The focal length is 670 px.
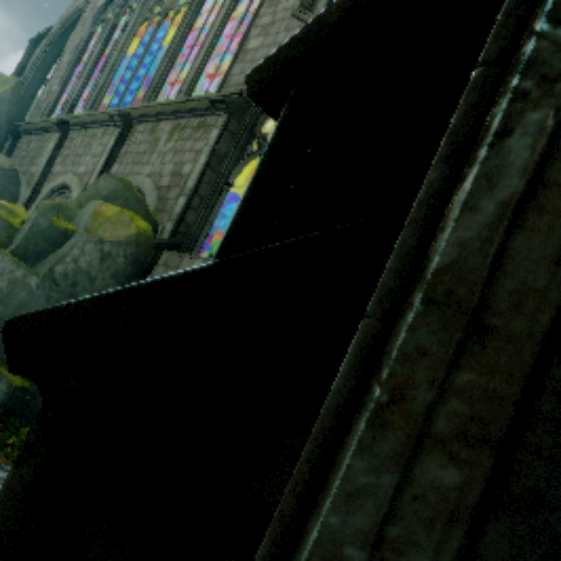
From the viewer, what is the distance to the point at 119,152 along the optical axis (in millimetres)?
22663

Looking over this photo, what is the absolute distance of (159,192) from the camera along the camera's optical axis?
19778mm

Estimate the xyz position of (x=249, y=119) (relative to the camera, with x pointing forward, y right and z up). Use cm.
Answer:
(1877, -94, 438)

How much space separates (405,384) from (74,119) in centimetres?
2728

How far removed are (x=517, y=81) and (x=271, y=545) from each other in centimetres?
66

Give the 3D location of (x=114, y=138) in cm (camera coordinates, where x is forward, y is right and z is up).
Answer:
(2264, -571, 490)

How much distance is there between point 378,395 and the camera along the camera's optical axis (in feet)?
2.48

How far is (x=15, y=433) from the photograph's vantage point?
40.4ft

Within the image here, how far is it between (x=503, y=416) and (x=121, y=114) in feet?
76.2

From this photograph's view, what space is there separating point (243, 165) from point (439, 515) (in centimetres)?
1808

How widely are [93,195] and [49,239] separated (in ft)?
9.38

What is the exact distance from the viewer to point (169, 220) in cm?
1817

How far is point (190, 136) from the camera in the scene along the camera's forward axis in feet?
65.8

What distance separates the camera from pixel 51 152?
25916 mm

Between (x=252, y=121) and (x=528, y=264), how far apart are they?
60.9 ft

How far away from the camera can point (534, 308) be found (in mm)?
700

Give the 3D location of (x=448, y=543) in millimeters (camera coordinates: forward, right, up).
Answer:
(650, 143, -236)

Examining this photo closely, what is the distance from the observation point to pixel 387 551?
671mm
